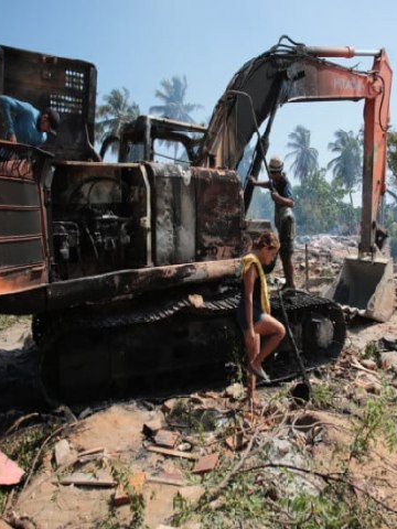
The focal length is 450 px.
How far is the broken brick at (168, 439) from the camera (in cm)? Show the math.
Edge pixels: (152, 438), (179, 438)
Actual size ≈ 21.0 cm
Apparent size = 179 − 152 = 27 px
Distance = focal length × actual size / apparent size = 450 × 21.0 / 27 = 350.0 cm
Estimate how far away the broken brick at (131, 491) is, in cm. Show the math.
Edge pixels: (112, 502), (146, 475)
Actual size ≈ 26.9 cm
Apparent size = √((146 − 112)² + (502 − 475)²) = 43 px
Distance = focal length × actual size / apparent size = 450 × 26.9 / 43 = 281.5 cm
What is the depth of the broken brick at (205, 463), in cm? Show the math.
Edge pixels: (192, 468), (219, 460)
Actual size ≈ 19.7 cm
Apparent size = √((219 − 192)² + (468 − 460)²) = 28 px
Distance = focal length × actual size / apparent size = 450 × 19.7 / 28 = 316.6 cm
